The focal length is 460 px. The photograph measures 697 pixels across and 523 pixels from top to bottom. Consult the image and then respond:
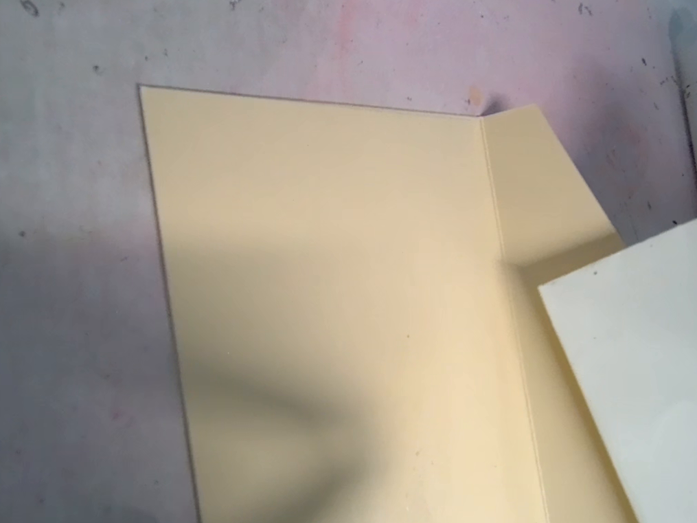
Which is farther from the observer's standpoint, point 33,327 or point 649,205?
point 649,205

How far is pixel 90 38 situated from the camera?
0.337 feet

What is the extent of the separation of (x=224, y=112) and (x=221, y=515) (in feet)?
0.29

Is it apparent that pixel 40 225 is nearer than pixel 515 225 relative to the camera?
Yes

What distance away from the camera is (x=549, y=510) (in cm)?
15.2

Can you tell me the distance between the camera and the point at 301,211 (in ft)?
0.40

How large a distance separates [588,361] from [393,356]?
0.06m

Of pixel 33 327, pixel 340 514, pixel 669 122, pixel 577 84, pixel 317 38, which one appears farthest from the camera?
pixel 669 122

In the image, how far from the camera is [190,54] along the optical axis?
0.374 ft

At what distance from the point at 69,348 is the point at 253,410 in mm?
42

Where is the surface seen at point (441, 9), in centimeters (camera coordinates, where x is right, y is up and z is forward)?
(3.1, 7.8, 16.4)

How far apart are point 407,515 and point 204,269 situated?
0.272 ft

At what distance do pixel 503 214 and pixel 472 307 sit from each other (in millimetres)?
34

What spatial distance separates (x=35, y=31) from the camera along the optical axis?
3.82 inches

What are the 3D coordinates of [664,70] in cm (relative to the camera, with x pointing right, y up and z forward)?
(15.3, 8.6, 24.2)

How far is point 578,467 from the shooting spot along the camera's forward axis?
148mm

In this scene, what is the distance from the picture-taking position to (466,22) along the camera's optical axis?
0.17 m

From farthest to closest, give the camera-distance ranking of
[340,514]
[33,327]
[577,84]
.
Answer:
[577,84], [340,514], [33,327]

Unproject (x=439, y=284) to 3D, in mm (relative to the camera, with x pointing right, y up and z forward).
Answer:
(27, -7, 143)

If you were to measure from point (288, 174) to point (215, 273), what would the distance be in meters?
0.03

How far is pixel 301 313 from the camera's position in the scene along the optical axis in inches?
4.64

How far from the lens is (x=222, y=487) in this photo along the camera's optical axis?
10.1 centimetres

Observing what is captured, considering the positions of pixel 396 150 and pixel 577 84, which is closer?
pixel 396 150
